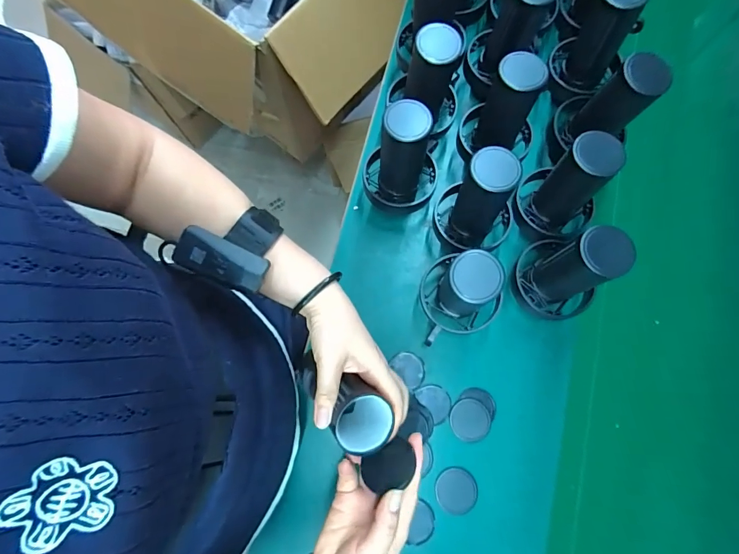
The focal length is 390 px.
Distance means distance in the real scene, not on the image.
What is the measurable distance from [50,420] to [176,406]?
5.9 cm

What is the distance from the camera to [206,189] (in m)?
0.330

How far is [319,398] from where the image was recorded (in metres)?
0.331

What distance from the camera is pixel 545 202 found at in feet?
1.651

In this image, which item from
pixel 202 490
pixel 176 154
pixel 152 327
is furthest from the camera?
pixel 176 154

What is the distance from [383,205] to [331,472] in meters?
0.349

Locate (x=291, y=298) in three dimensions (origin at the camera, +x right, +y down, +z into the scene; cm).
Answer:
(-7.2, 2.0, 35.4)

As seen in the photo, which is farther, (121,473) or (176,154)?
(176,154)

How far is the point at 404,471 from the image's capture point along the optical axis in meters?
0.336

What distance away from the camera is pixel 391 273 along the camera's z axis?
54.4cm

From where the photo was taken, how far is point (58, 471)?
15.8cm

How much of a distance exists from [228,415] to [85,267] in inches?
6.58

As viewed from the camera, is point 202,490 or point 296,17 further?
point 296,17

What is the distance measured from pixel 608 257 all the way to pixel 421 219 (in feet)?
0.841

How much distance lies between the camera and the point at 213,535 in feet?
1.012

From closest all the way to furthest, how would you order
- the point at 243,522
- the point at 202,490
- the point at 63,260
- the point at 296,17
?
the point at 63,260 < the point at 202,490 < the point at 243,522 < the point at 296,17

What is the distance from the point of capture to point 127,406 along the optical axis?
173 millimetres

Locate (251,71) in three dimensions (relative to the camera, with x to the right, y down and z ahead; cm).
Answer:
(-19.4, -33.9, 63.6)

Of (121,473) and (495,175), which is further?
(495,175)

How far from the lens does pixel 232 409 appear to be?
295 millimetres

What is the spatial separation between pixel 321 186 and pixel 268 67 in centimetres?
71.5

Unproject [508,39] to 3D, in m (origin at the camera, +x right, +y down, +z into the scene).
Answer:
(0.176, -0.299, 0.487)

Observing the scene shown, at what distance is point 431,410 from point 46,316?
0.434 meters
